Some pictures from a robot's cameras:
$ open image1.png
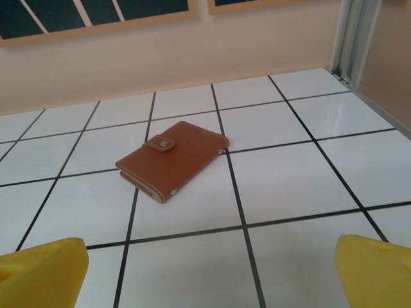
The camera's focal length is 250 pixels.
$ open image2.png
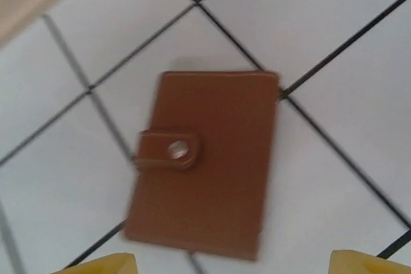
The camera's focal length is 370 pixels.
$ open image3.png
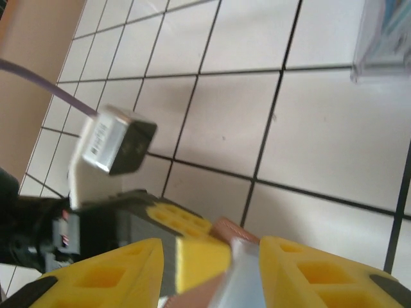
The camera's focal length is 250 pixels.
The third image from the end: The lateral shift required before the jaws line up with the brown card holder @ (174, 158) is 3.6 cm left.
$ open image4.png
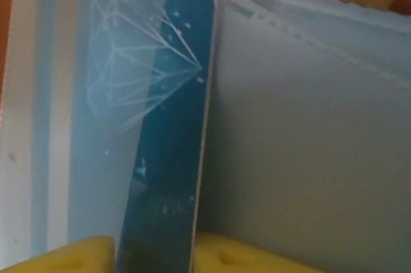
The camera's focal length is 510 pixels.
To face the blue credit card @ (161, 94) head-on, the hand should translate 0.1 cm right and 3.2 cm up.
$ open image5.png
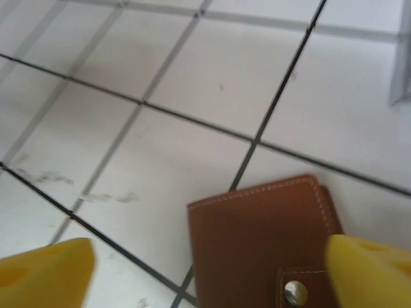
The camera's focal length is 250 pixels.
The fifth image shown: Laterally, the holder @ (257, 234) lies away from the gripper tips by 2.6 cm right.
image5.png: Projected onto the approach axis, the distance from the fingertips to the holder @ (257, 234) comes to 3.6 cm.
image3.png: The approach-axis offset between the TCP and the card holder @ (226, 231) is 5.8 cm.
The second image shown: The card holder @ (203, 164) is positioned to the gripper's left.
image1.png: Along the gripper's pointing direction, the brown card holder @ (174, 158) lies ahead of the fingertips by 17.2 cm.
